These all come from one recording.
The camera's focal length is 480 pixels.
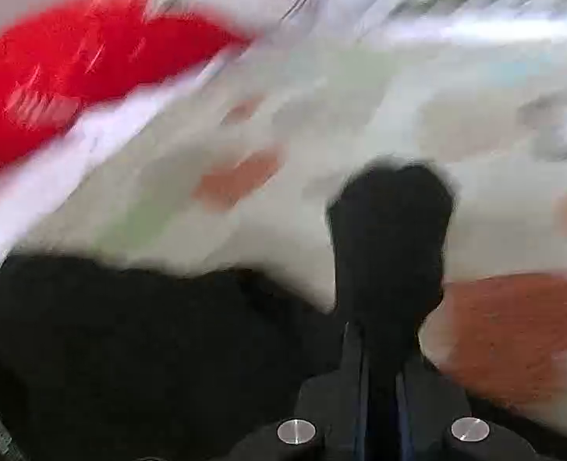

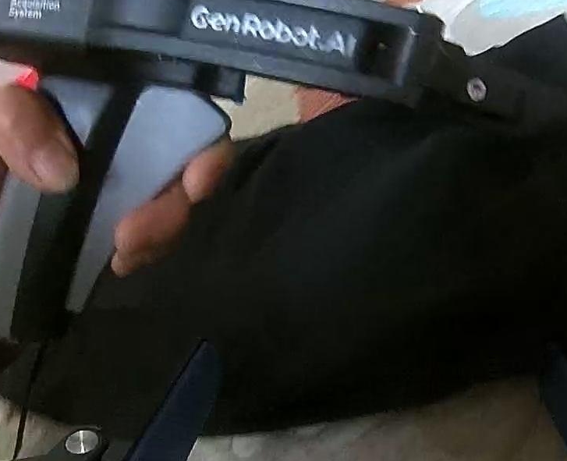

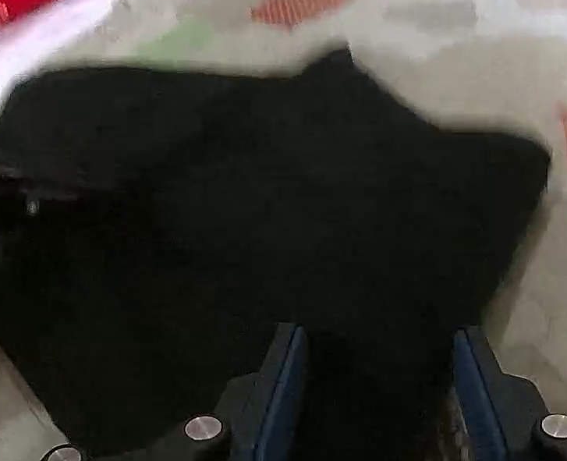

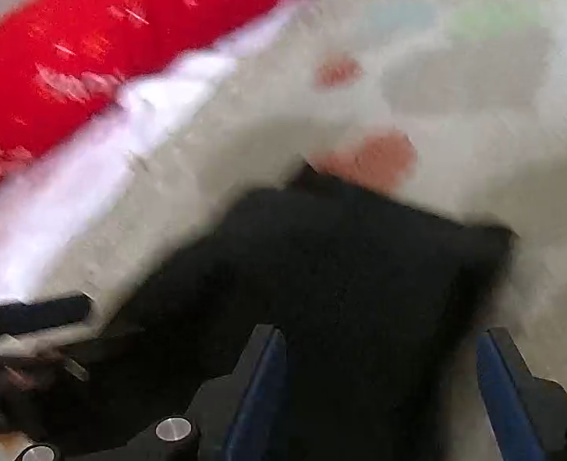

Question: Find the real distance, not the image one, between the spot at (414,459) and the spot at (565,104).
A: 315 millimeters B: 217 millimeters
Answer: B

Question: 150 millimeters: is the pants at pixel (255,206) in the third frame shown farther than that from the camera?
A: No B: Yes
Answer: B

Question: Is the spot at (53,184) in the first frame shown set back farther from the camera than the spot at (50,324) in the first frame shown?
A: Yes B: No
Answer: A

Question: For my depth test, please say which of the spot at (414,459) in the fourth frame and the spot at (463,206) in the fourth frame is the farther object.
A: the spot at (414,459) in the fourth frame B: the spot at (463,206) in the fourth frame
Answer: B

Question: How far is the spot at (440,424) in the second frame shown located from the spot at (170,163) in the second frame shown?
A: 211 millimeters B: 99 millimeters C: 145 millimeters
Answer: B

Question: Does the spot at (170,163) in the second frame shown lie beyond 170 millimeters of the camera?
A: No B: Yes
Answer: A

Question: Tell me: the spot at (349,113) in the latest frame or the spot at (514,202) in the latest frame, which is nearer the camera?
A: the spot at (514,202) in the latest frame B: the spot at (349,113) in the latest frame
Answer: A

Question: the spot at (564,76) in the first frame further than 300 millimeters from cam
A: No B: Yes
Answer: B

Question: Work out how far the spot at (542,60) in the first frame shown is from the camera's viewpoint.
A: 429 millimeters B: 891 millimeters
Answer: A

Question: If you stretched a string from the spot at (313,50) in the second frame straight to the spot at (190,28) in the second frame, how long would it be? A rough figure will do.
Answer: 28 millimeters

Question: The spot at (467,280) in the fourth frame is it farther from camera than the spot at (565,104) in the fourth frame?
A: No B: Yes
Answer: A

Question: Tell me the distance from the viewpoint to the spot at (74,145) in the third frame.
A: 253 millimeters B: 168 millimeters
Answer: A

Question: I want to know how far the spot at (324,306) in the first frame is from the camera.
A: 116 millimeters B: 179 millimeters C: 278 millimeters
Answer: C

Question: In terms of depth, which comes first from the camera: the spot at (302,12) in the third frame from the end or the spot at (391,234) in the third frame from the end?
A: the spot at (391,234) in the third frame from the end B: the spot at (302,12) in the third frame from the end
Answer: B

